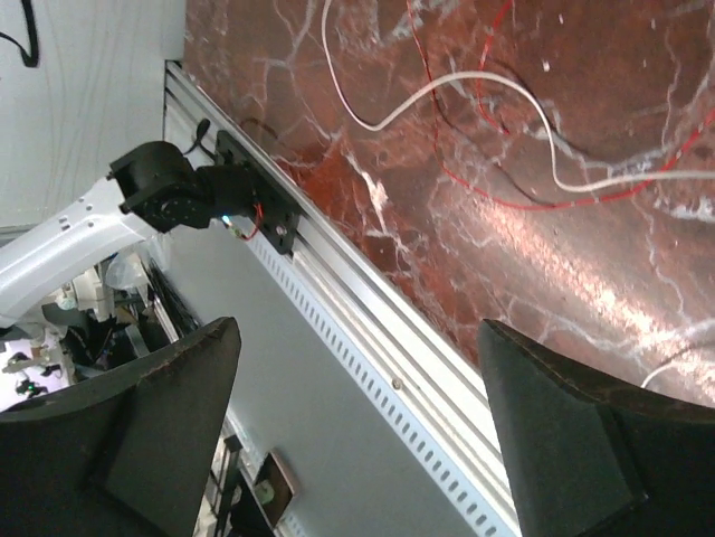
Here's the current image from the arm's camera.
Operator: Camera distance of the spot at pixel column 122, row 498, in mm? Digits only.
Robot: 77
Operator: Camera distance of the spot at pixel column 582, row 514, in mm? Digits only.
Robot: 79
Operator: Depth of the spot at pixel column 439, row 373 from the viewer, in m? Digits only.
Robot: 0.37
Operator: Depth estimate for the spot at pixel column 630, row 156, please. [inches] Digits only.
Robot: 9
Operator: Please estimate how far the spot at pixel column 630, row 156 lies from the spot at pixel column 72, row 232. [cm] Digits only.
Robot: 47
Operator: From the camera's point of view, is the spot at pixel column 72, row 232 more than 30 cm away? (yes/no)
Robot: yes
